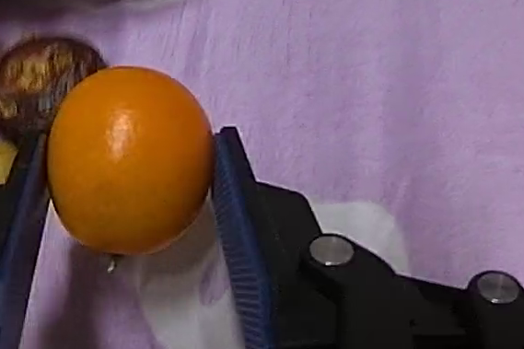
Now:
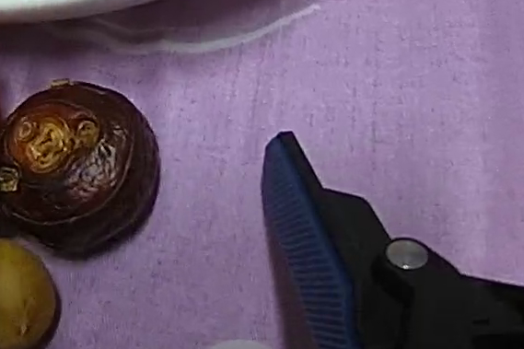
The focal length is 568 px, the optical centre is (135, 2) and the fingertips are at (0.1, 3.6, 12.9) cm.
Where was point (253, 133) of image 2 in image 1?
[191, 62]
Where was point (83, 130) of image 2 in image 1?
[56, 58]
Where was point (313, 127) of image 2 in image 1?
[239, 52]
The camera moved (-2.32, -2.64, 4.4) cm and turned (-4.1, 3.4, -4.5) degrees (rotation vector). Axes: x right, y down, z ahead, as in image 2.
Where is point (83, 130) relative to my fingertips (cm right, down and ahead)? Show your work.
Match in image 1: (56, 58)
Lens distortion: small
With the camera's turn undone = (56, 58) rotated by (4.1, -3.4, 4.5) degrees = (19, 10)
Parallax in y = 10 - 130 = -120 px
Pixels from centre = 10 - 2 = 8 px
Depth = (focal length · move down - pixels from centre · move ahead) / parallax = (568 · (-2.64) - 8 · 4.4) / (-120) = (-1499.52 - 35.2) / (-120) = -1534.72 / (-120) = 12.8 cm
Right of the camera = (x - centre x) · depth / focal length = (83 - 135) · 12.8 / 568 = -1.2 cm
Down from the camera = (y - centre y) · depth / focal length = (130 - 2) · 12.8 / 568 = 2.9 cm
Offset = (right, down, depth) - fingertips = (-1.2, 2.9, 12.8) - (0.1, 3.6, 12.9) = (-1.3, -0.7, -0.1) cm
If I closed now, would that point be between the fingertips? yes
